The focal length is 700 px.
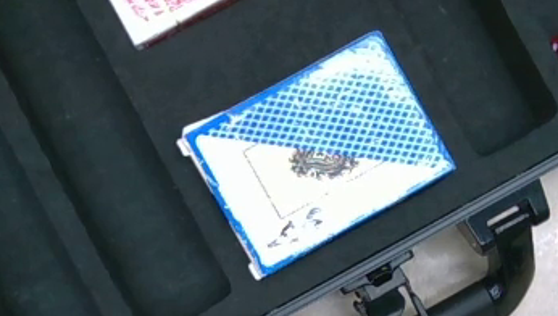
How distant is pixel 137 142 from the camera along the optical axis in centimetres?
30.9

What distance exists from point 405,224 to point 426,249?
5.9cm

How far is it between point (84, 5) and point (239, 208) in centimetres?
10.7

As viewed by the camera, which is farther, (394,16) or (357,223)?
(394,16)

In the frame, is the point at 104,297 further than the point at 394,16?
No

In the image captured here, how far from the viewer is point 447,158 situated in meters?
0.286

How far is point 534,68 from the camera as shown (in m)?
0.305

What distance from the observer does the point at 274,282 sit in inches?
11.07

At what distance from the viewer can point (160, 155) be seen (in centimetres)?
28.6

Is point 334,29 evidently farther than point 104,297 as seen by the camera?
Yes

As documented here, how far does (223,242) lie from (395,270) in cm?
7.3

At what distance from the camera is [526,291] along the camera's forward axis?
1.063 ft

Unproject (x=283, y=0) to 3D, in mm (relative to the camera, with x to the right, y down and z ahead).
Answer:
(1, -65, 301)

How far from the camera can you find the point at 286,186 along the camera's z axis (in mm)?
280

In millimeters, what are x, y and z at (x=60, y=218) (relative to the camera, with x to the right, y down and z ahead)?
(-90, 25, 284)

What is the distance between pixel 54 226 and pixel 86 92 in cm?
6.1

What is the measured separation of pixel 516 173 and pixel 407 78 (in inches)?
2.41

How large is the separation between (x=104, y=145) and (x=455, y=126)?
0.152 meters

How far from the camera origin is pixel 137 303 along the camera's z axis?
28.8cm

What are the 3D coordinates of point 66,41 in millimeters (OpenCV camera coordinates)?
(-95, -51, 317)

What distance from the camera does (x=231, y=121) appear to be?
283 millimetres
